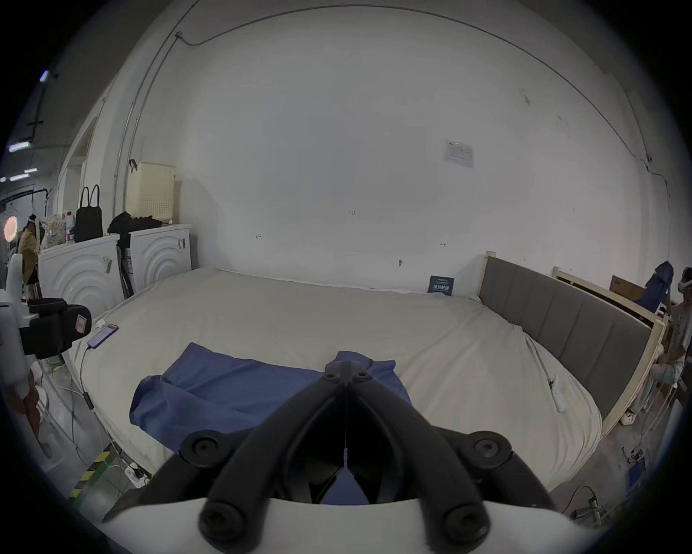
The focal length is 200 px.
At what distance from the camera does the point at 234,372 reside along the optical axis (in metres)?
0.45

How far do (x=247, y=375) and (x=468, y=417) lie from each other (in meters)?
0.57

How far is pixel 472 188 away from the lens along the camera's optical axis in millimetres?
1113

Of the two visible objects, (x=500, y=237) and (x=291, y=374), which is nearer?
(x=291, y=374)

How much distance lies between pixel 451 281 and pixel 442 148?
0.89 metres

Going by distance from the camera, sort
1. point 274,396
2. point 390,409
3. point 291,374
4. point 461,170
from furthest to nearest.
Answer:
point 461,170 > point 291,374 > point 274,396 > point 390,409

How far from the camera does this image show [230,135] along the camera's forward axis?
45.69 inches

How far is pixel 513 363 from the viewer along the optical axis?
1.699 feet

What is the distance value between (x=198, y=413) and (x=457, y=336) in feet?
2.85

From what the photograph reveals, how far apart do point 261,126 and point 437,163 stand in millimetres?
1251

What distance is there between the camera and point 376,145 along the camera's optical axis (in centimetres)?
111.6

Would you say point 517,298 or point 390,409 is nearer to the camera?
point 390,409

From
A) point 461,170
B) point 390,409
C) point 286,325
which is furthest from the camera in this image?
point 461,170

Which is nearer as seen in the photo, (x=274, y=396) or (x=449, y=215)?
(x=274, y=396)

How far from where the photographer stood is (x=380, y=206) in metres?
1.21

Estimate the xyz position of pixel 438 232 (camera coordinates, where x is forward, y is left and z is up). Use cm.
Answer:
(121.5, -59.4, 29.1)

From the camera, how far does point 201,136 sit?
1170mm

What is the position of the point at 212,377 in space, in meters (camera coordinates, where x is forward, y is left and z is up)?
(0.410, 0.342, -0.255)

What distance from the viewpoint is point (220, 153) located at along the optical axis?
1.20 metres

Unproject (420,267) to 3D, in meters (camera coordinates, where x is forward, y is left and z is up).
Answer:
(1.281, -0.482, 0.067)

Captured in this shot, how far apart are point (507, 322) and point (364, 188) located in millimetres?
1106

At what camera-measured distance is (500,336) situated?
0.68 metres

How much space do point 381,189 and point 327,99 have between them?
0.77 metres
